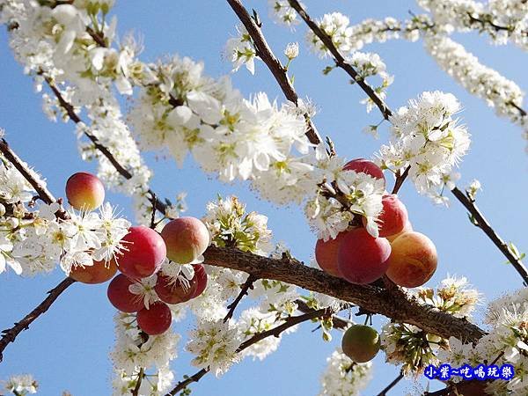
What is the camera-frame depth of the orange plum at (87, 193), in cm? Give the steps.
Edges: (65, 192), (105, 192)
Real size across the line of sight ≈ 3.5 cm
Apparent size = 105 − 65 = 40 px
Focal length ≈ 690 px
Depth = focal length × real size ÷ apparent size = 690 × 3.5 ÷ 40 = 60.4 cm
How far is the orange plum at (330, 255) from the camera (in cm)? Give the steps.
Edges: (341, 232), (340, 277)
Real size across the line of sight ≈ 3.7 cm
Apparent size = √((341 − 340)² + (277 − 232)²) = 45 px
Depth = focal length × real size ÷ apparent size = 690 × 3.7 ÷ 45 = 56.7 cm
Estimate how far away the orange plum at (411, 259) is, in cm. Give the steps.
Edges: (411, 230), (411, 288)
Real size across the line of sight ≈ 4.8 cm
Apparent size = 288 − 230 = 58 px
Depth = focal length × real size ÷ apparent size = 690 × 4.8 ÷ 58 = 57.1 cm
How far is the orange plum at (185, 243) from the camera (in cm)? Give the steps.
Edges: (160, 235), (209, 235)
Real size across the line of sight ≈ 3.8 cm
Apparent size = 209 − 160 = 49 px
Depth = focal length × real size ÷ apparent size = 690 × 3.8 ÷ 49 = 53.5 cm
